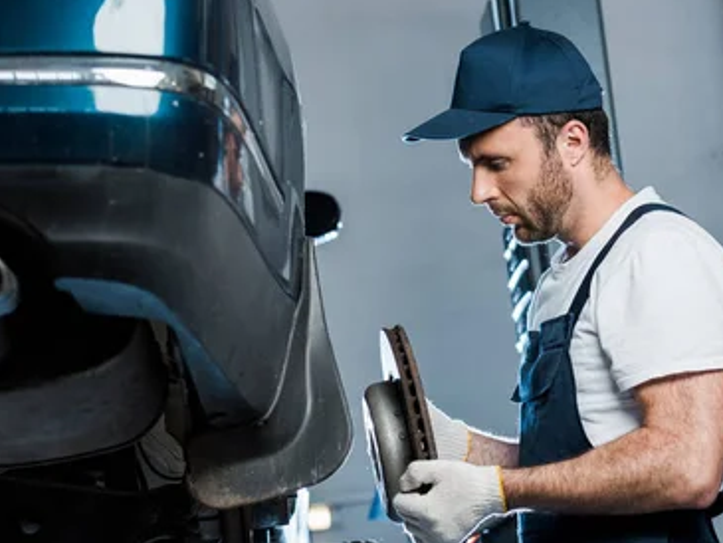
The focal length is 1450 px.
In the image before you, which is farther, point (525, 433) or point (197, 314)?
point (525, 433)

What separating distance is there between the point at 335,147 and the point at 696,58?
5.07 ft

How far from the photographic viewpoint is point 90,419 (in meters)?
1.40

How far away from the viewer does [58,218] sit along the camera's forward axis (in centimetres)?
115

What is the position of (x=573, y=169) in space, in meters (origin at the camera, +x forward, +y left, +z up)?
(2.10, -0.31, 0.15)

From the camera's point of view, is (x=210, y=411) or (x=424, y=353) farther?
(x=424, y=353)

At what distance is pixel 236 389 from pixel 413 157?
4.44 metres

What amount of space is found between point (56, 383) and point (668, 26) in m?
5.10

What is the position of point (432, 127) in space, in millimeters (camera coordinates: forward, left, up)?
(2105, -104, 208)

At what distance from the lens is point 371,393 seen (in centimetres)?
200

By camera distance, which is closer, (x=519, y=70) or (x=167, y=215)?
(x=167, y=215)

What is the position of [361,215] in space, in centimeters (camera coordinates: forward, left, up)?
(579, 0, 23)

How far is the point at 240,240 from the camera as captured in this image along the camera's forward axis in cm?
127

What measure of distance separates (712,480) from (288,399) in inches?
22.1

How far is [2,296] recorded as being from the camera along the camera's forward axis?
115cm

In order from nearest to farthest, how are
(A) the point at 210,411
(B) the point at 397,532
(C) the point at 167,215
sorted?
1. (C) the point at 167,215
2. (A) the point at 210,411
3. (B) the point at 397,532

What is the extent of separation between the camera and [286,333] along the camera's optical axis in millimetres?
1508

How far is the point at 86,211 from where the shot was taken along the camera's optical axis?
1.15m

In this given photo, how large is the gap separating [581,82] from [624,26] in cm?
406

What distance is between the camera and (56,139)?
1140mm

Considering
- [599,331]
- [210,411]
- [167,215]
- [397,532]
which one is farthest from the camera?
[397,532]

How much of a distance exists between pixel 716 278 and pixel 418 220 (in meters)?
3.91

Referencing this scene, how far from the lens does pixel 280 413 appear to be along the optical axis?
1.57 metres
